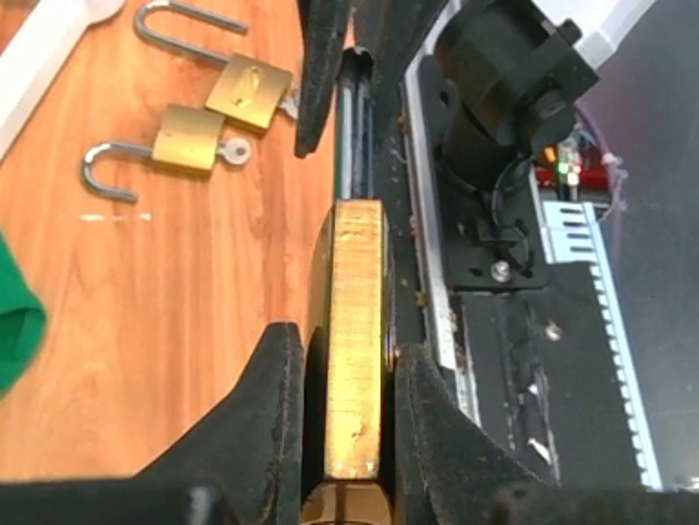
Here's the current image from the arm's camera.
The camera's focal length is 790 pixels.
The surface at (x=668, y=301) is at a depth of 53.2 centimetres.
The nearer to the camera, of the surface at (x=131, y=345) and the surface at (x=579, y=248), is the surface at (x=131, y=345).
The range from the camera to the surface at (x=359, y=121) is 16.1 centimetres.
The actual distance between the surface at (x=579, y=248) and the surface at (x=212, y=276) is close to 25.1 centimetres.
